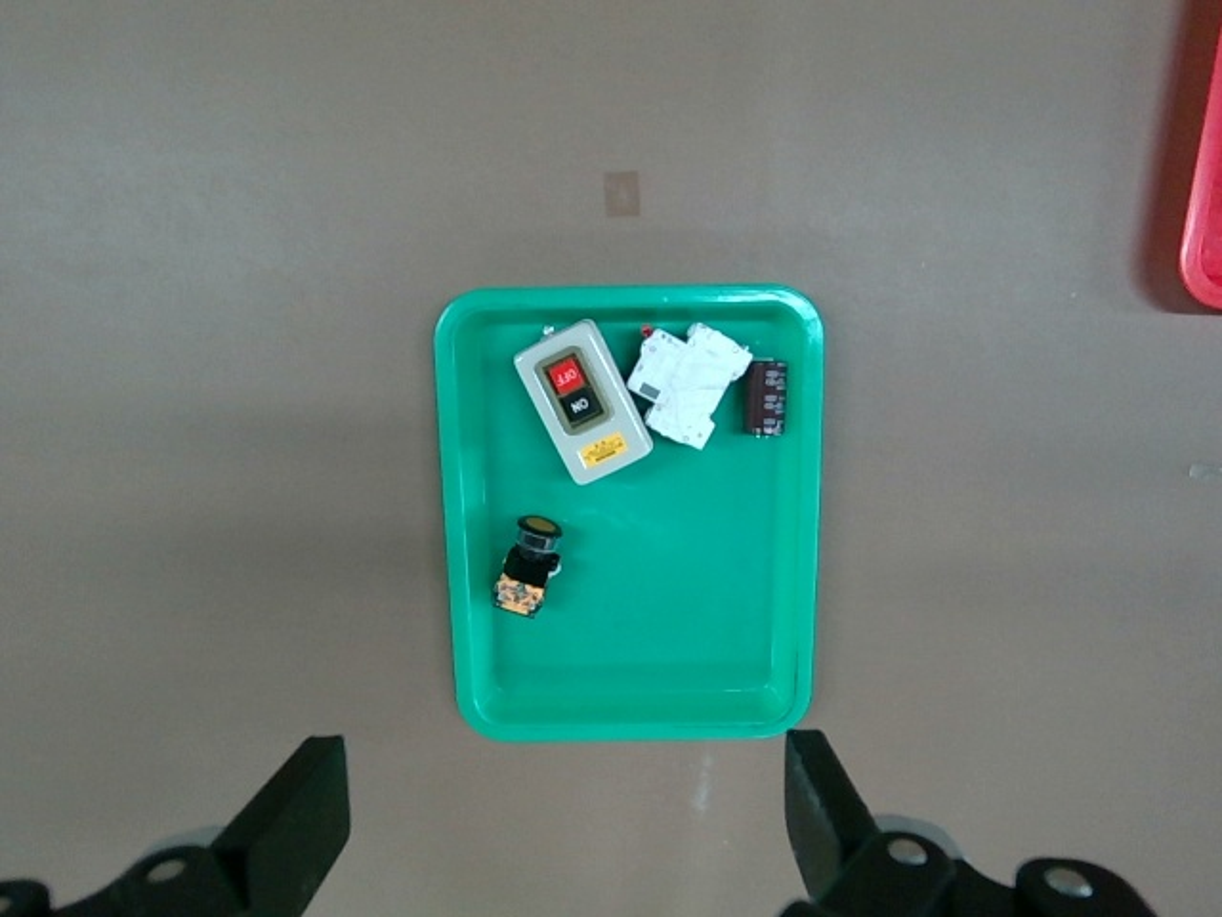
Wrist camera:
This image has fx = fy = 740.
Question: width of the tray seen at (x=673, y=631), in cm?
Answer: around 26.3 cm

